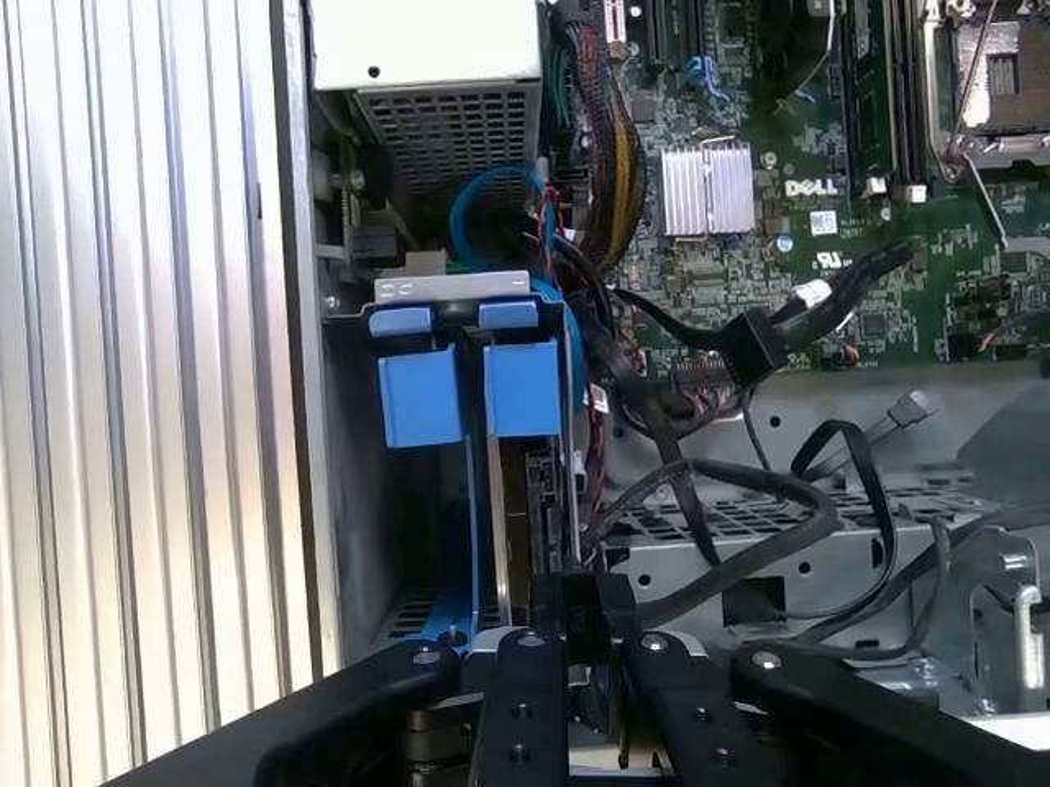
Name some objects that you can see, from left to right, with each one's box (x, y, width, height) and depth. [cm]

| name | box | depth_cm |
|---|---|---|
| blue cable | [450, 166, 106, 103] | 24.9 |
| blue cable | [532, 277, 54, 133] | 23.0 |
| black cable | [555, 234, 60, 99] | 24.5 |
| multicolored wire bundle | [563, 21, 83, 253] | 24.0 |
| black cable | [571, 300, 149, 266] | 21.4 |
| black cable | [614, 287, 105, 64] | 31.8 |
| green motherboard | [619, 2, 431, 377] | 32.3 |
| black cable | [620, 402, 99, 37] | 31.2 |
| silver heat sink | [661, 143, 95, 93] | 31.2 |
| blue cable | [682, 57, 23, 30] | 30.5 |
| black cable | [781, 520, 171, 142] | 19.8 |
| black cable | [796, 505, 254, 138] | 22.6 |

